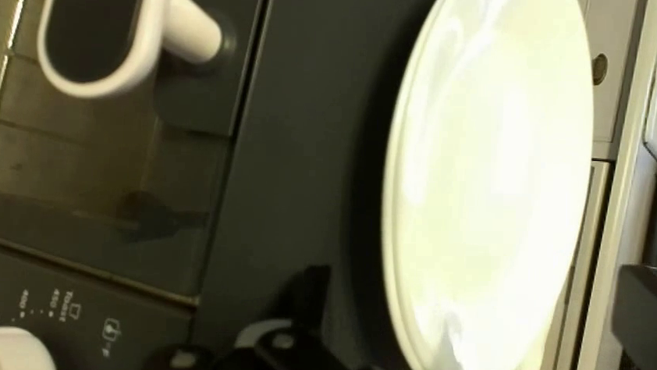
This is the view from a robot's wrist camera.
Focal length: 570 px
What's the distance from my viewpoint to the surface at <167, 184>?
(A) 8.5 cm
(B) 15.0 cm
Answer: (B)
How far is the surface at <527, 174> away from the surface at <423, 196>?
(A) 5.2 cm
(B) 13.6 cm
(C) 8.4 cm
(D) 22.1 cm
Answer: (C)
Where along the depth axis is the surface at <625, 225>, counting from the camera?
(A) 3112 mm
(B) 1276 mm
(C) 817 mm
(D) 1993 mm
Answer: (B)
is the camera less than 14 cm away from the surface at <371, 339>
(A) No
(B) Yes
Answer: (A)
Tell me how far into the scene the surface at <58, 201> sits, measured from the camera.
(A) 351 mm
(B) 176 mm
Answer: (B)
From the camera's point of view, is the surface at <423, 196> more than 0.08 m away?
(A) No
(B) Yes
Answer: (B)
